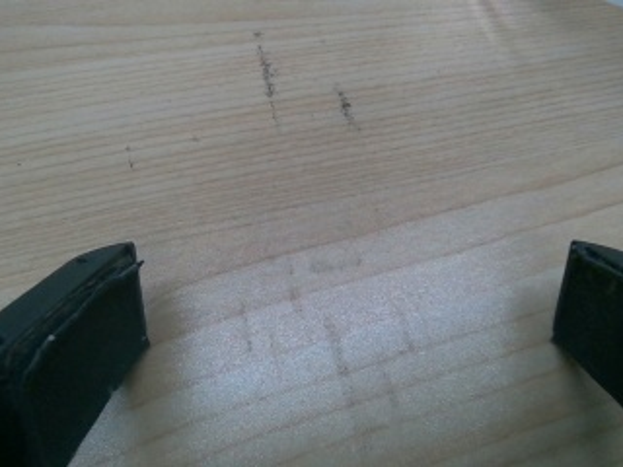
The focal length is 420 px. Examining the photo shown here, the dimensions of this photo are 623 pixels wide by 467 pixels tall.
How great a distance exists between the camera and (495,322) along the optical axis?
99 millimetres

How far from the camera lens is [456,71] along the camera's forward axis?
0.14 metres

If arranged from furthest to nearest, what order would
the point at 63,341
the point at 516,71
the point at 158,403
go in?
the point at 516,71 > the point at 158,403 > the point at 63,341

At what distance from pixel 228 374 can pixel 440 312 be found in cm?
5.1

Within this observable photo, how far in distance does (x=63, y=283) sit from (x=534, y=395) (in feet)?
0.31

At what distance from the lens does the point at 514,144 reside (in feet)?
0.40

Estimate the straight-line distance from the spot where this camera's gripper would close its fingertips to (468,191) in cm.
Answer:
3.9

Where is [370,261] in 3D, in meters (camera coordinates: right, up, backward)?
(0.015, -0.007, -0.106)

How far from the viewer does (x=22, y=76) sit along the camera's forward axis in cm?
13.0

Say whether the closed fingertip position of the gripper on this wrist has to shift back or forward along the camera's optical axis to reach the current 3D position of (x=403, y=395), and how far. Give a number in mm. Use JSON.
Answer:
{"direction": "back", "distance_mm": 21}

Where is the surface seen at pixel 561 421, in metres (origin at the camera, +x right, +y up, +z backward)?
(0.053, -0.040, -0.089)

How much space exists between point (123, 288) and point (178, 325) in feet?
0.08

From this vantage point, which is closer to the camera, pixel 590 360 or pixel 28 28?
pixel 590 360

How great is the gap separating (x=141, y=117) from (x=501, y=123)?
0.351ft

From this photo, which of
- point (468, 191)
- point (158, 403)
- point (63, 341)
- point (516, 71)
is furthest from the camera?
point (516, 71)

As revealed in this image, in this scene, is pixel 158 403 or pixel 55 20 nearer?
pixel 158 403

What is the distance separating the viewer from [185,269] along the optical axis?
104 millimetres

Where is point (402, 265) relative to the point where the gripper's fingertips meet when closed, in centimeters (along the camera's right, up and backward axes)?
(1.4, -0.1, 0.8)

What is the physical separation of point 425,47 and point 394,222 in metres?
0.07

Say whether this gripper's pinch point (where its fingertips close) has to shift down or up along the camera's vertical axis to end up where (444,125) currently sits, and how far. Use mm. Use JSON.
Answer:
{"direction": "up", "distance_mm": 38}

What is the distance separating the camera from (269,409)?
90mm

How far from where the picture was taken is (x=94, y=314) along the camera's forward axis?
0.222 feet

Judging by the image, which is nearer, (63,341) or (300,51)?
(63,341)

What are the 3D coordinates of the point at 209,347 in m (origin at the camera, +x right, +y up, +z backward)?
(-0.023, -0.026, -0.096)

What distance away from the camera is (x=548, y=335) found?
0.320 ft

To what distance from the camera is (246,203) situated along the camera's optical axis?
112 mm

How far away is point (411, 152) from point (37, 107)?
0.370ft
